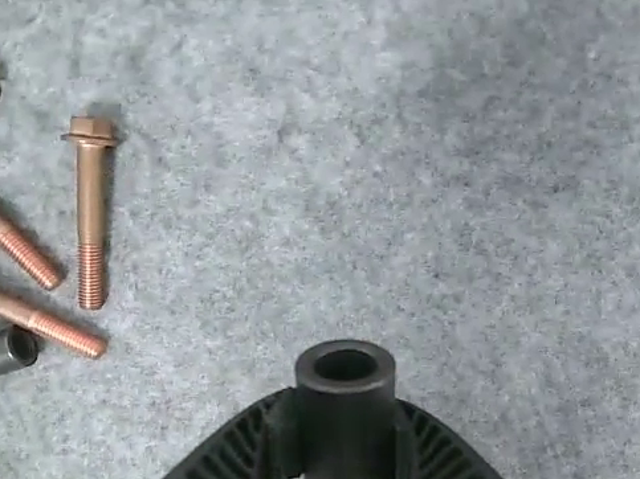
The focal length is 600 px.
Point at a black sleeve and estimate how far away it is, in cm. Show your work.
Pixel: (345, 454)
Edges: (271, 443), (399, 435)
Apparent span = sqrt((399 - 271)**2 + (443 - 435)**2) = 128 px
Physical span ~ 2.6 cm
Depth = focal length * physical span / apparent span = 600 * 2.6 / 128 = 12.2 cm
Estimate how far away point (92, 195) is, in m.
0.234
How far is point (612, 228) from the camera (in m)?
0.238
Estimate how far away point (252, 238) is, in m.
0.243
